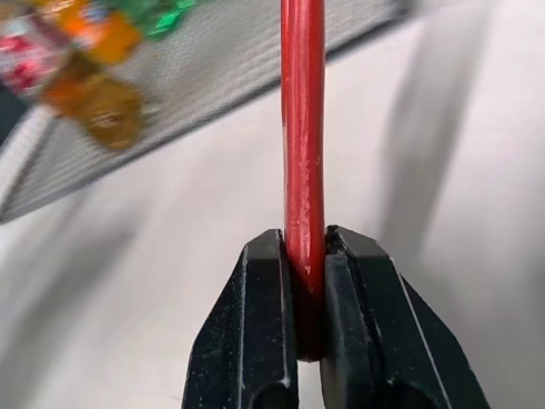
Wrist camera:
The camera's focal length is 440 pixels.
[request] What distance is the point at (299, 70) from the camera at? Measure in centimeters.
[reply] 8.1 cm or so.
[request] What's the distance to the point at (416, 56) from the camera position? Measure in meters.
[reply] About 0.167 m from the camera.
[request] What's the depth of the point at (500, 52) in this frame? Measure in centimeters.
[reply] Estimated at 14.3 cm.
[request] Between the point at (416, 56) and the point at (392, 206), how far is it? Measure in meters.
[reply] About 0.066 m apart.
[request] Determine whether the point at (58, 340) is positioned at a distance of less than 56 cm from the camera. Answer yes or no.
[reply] Yes.
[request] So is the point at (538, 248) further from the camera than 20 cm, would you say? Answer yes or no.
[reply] No.
